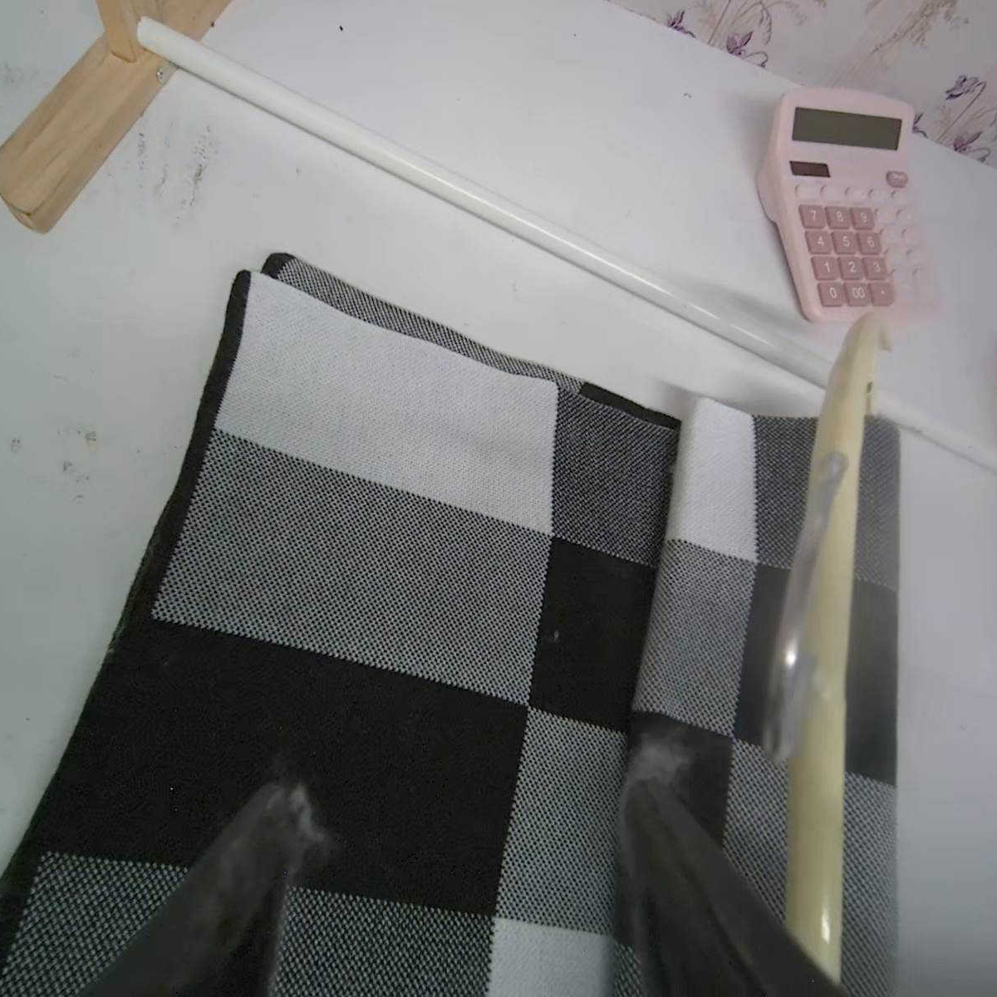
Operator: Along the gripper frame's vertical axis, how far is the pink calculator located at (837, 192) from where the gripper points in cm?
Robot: 8.7 up
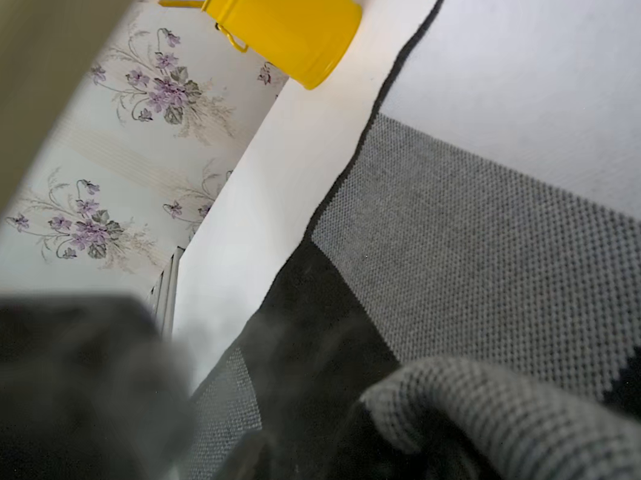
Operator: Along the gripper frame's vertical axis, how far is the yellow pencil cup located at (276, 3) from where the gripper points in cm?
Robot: 8.7 up
